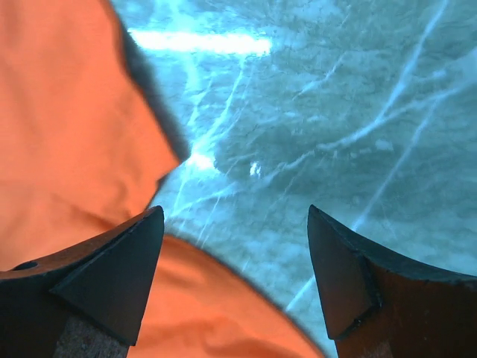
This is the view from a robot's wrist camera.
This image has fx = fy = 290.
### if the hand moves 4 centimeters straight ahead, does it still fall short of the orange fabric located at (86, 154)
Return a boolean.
True

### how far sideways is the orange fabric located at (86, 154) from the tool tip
Left: 10 centimeters

